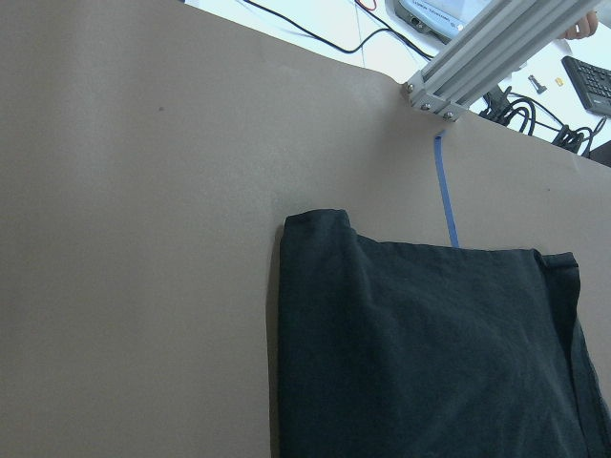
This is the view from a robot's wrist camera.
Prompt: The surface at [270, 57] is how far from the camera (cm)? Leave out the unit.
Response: 39.8

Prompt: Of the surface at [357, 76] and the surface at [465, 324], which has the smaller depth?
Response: surface at [465, 324]

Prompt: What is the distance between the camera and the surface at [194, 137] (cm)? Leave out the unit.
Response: 32.8

